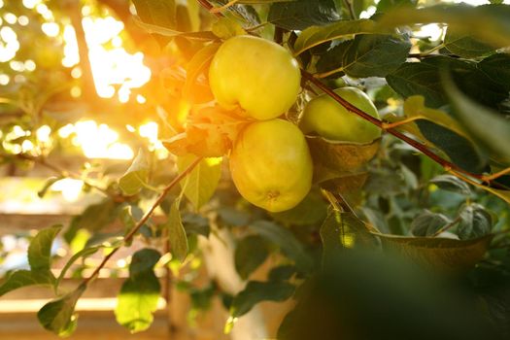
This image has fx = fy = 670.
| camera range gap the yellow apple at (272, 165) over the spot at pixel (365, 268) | 0.172 m |
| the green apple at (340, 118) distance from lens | 0.529 m |
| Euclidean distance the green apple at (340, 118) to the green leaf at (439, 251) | 0.127 m |
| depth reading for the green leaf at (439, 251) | 0.481 m |
